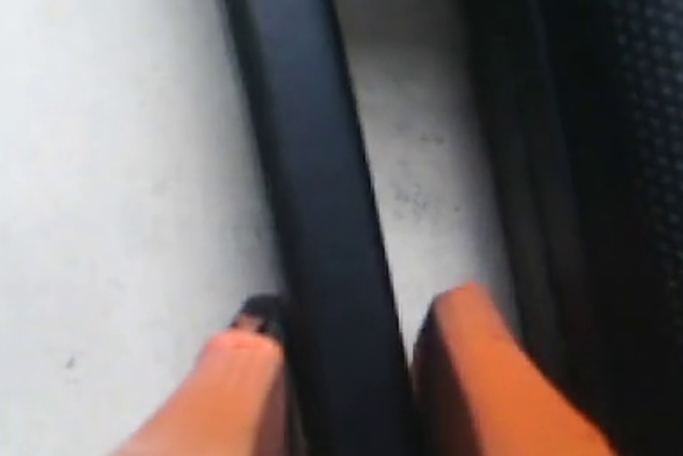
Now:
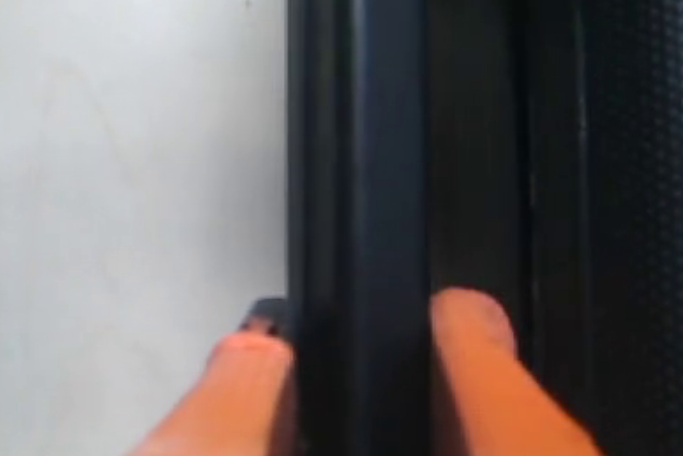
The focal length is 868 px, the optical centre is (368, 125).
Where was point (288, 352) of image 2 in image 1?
on the gripper
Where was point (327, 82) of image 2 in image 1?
moved
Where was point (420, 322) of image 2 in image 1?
on the gripper
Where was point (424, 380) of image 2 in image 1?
on the gripper
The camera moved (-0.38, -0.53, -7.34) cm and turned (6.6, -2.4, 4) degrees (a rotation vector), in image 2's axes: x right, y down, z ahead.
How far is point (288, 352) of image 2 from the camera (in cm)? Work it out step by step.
In image 1: it moves with the camera, so can't triangulate
Estimated depth ≈ 9.8 cm
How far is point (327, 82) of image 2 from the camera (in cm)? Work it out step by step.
In image 1: it moved, so can't triangulate
Estimated depth ≈ 10.8 cm
